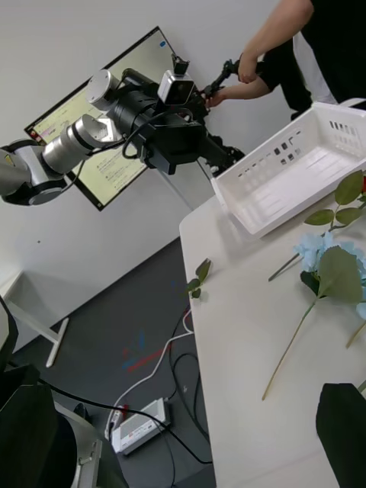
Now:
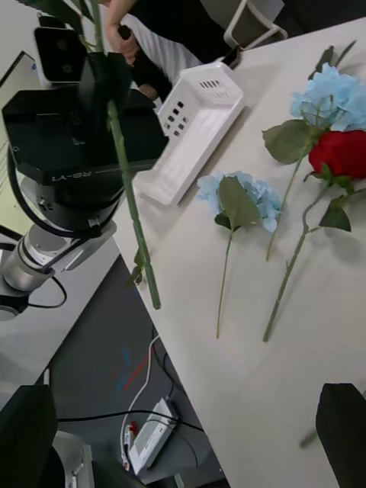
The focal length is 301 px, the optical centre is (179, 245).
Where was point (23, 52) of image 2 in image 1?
[157, 28]
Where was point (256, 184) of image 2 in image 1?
[364, 262]
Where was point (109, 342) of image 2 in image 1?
[130, 321]
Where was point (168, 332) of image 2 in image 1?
[209, 363]
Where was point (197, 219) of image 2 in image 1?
[277, 262]
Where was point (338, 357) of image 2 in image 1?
out of view
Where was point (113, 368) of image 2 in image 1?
[126, 347]
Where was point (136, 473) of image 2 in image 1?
[113, 454]
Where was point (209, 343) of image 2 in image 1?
[251, 400]
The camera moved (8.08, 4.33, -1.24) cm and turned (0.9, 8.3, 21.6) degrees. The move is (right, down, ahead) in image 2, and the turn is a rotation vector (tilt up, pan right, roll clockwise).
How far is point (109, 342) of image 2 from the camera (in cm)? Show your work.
Match in image 1: (130, 321)
Lens distortion: small
Without the rotation = (130, 321) rotated by (-0.9, -8.3, -21.6) degrees = (118, 350)
Shift in x = 118 − 109 = 9 px, too small to triangulate
Estimated depth ≈ 231.2 cm
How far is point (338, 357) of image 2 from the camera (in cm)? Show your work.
Match in image 1: out of view, so can't triangulate
Estimated depth ≈ 34.0 cm
